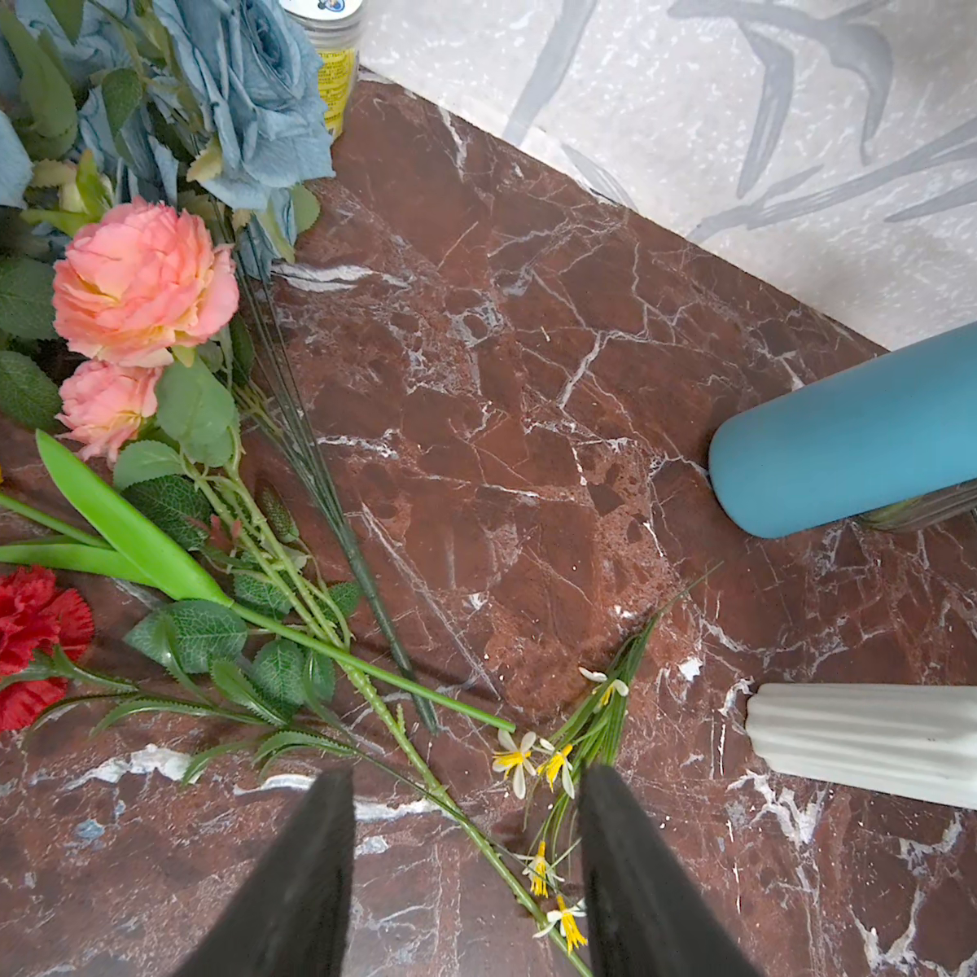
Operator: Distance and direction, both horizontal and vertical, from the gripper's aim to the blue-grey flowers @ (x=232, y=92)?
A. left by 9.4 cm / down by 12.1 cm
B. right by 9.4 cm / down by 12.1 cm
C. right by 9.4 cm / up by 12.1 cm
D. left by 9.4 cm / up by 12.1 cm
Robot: D.
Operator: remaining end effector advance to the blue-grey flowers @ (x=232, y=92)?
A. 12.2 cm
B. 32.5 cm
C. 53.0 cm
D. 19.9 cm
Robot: D.
